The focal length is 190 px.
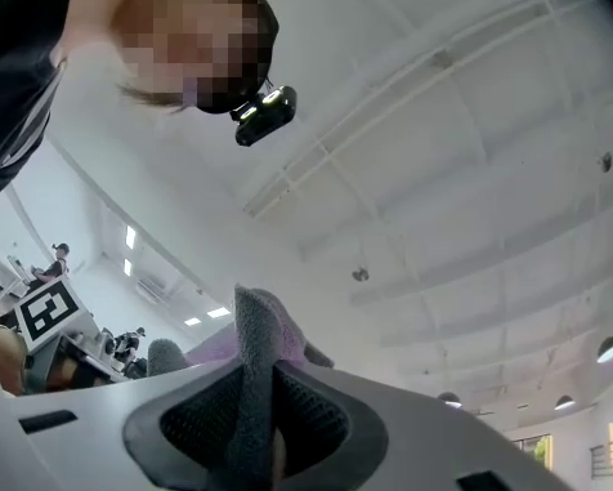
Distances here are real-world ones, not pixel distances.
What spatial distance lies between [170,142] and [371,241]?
10.592 feet

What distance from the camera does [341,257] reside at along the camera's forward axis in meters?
3.180

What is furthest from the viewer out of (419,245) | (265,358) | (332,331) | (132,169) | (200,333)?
(200,333)

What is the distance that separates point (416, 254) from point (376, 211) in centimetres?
95.7

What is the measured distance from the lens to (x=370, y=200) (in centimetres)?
252.0

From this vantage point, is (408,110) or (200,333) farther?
(200,333)

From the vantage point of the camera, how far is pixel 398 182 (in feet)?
7.548

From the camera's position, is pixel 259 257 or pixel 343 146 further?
pixel 259 257

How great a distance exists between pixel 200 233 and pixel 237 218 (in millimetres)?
624

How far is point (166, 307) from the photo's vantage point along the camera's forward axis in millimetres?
4911

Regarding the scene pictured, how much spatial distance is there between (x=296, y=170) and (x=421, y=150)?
141.5cm

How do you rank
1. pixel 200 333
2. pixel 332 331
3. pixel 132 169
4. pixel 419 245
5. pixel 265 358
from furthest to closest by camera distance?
pixel 200 333 > pixel 332 331 > pixel 419 245 > pixel 132 169 > pixel 265 358

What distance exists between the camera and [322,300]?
326.4 centimetres

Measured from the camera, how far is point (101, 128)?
58.22 inches

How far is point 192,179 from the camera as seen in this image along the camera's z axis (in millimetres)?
2271

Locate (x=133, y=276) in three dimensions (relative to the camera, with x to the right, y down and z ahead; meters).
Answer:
(-5.269, 0.848, 4.452)

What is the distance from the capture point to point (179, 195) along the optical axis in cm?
206.1

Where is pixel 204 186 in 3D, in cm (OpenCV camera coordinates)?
(-134.4, -84.0, 236.6)

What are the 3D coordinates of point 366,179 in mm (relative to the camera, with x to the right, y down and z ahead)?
(737, -794, 2373)

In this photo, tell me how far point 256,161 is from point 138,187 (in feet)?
4.801

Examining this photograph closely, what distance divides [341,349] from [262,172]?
315.7cm

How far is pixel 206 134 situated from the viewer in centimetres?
217.0
